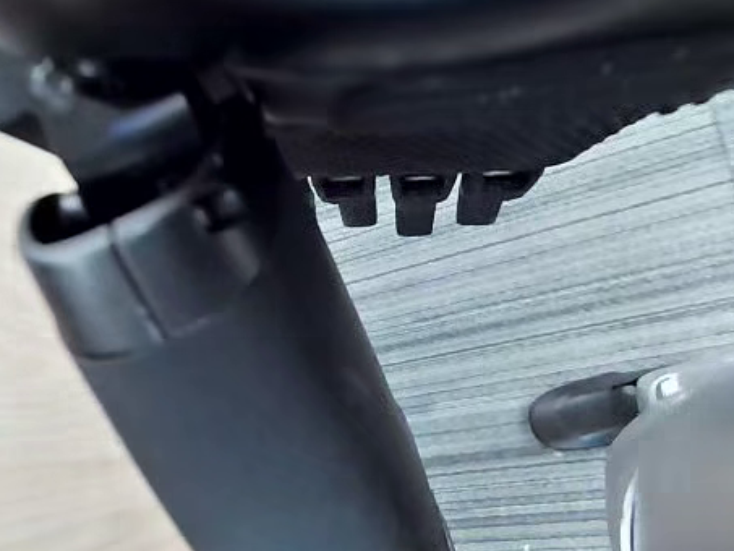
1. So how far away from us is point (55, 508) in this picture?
Approx. 0.360m
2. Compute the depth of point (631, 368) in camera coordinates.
Approx. 0.539m
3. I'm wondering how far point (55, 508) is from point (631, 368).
Approx. 0.562m
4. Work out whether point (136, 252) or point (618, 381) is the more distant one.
Point (618, 381)
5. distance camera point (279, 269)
Approx. 0.051m
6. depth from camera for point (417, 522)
Approx. 0.066m
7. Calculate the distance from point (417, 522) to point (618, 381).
Approx. 0.519m
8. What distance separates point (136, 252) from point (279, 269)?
Approx. 0.014m
